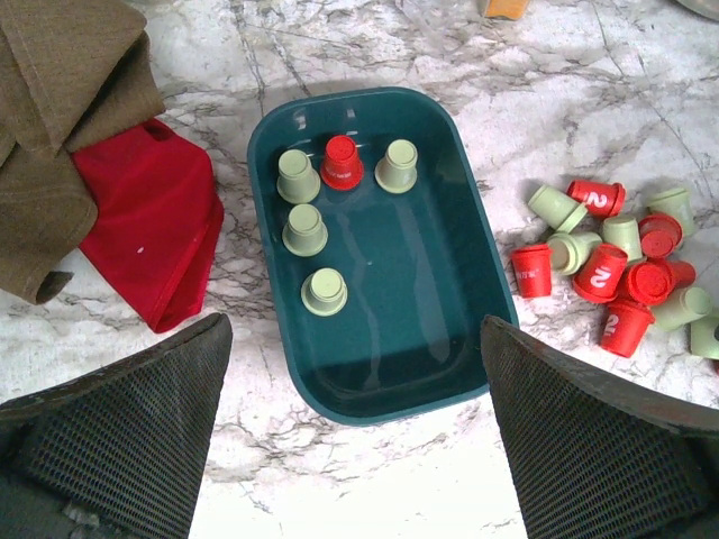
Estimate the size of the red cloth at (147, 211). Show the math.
Real size ≈ 15.6 cm
Endpoints: (126, 131), (177, 324)
Size in the image = √((177 − 126)² + (324 − 131)²) = 200 px
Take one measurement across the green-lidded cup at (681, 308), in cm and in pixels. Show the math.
Real size ≈ 2.8 cm
Endpoints: (674, 291), (688, 323)
Size in the image = √((688 − 674)² + (323 − 291)²) = 35 px
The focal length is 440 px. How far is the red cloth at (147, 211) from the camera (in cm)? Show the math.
Distance from the camera = focal length × real size ÷ size in the image = 440 × 15.6 ÷ 200 = 34.3 cm
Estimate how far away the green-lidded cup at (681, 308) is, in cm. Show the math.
Distance from the camera = focal length × real size ÷ size in the image = 440 × 2.8 ÷ 35 = 35.2 cm
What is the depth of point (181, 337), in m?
0.116
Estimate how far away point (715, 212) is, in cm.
42.7
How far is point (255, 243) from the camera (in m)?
0.371
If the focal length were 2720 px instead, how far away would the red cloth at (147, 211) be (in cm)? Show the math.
Distance from the camera = focal length × real size ÷ size in the image = 2720 × 15.6 ÷ 200 = 212.2 cm
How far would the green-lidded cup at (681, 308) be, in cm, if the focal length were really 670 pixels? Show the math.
Distance from the camera = focal length × real size ÷ size in the image = 670 × 2.8 ÷ 35 = 53.6 cm
